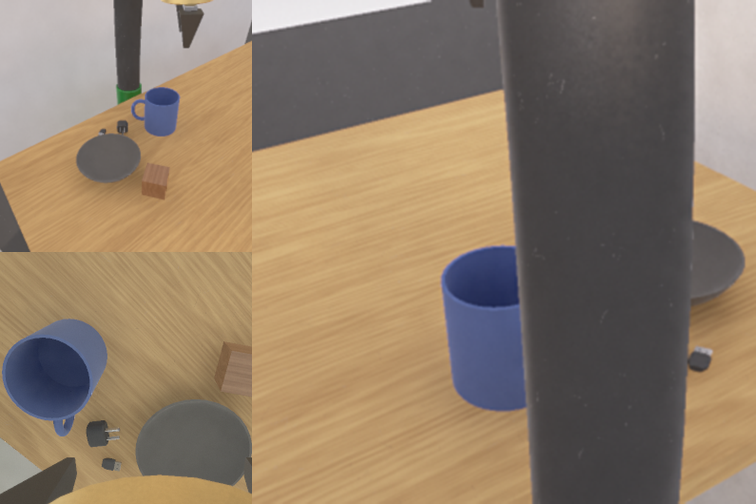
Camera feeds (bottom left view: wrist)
Can you tell how far the bowl near 194,442 is from the camera?
(A) 0.131 m
(B) 0.441 m
(C) 0.294 m
(D) 0.196 m
(B)

Estimate the real-world distance between the plug near 100,433 and the bowl near 194,442.
(A) 0.074 m
(B) 0.025 m
(C) 0.129 m
(D) 0.043 m
(C)

Who's closer to the camera, the block near 242,370 or pixel 67,361?
(A) the block near 242,370
(B) pixel 67,361
(A)

Tell me if pixel 112,320 is farther away than pixel 15,400.
(A) Yes
(B) No
(A)

Does the plug near 100,433 fall at a range of less than 0.2 m from the camera?
(A) Yes
(B) No
(B)

i need the depth for the mug near 55,371
(A) 0.803 m
(B) 0.427 m
(B)

